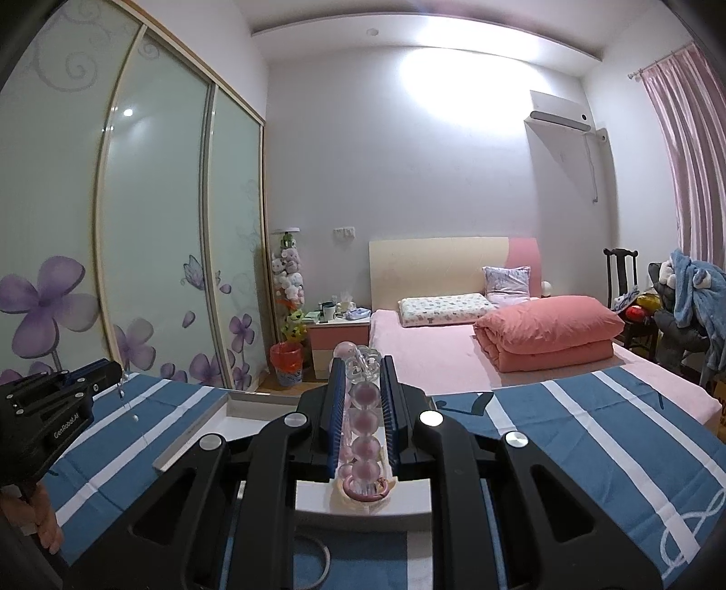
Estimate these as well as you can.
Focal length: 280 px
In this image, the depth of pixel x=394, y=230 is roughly 222 centimetres.
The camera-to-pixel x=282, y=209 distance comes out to 227 centimetres.
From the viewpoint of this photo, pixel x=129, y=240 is 87 centimetres away.
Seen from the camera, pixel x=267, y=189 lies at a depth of 225 centimetres.
